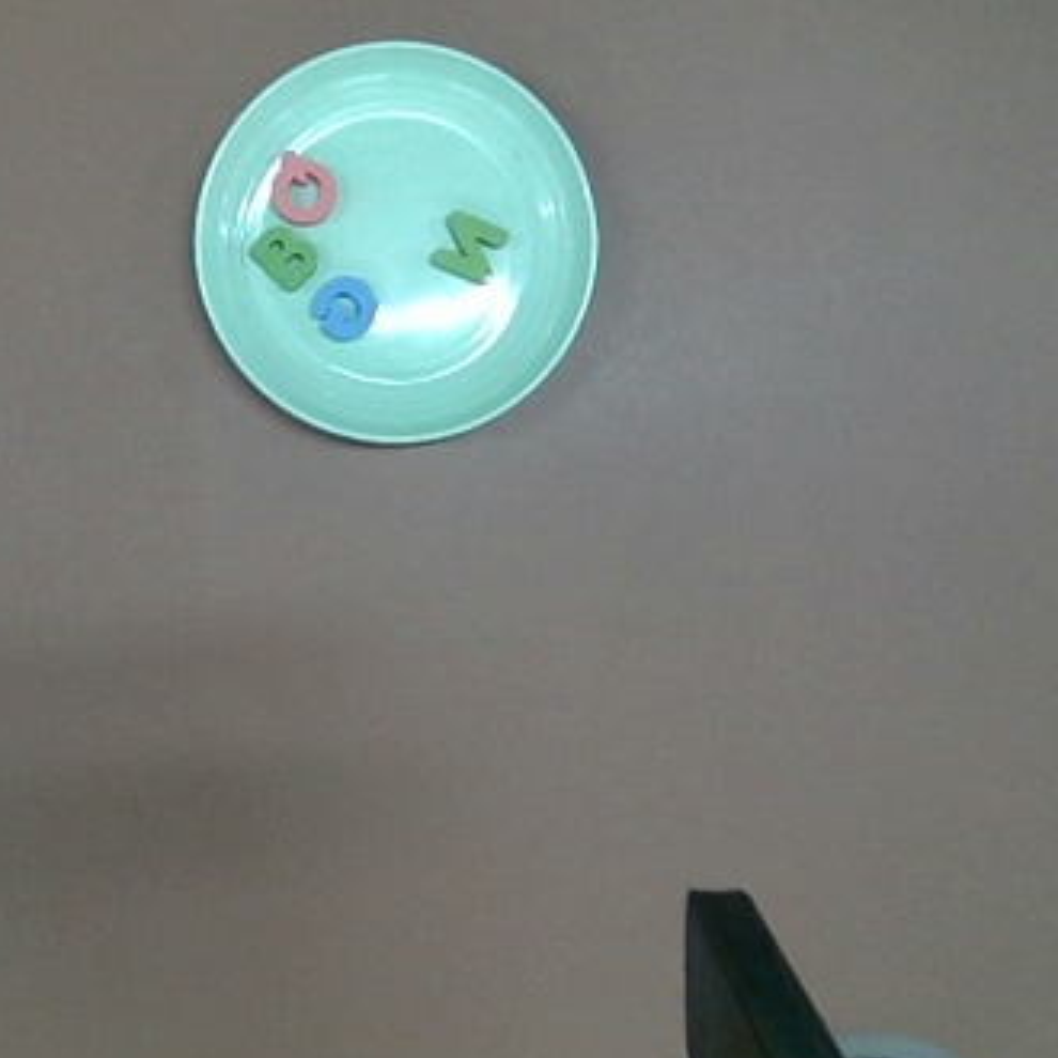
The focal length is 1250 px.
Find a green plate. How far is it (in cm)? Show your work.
Pixel: (405, 312)
Edges: (197, 242), (594, 242)
Size in the image = 594 - 197 = 397 px
Physical size ~ 19.7 cm
Distance from the camera = focal length * physical size / size in the image = 1250 * 19.7 / 397 = 62.0 cm
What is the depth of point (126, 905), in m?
0.632
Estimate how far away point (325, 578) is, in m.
0.634
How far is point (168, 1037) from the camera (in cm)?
63.1
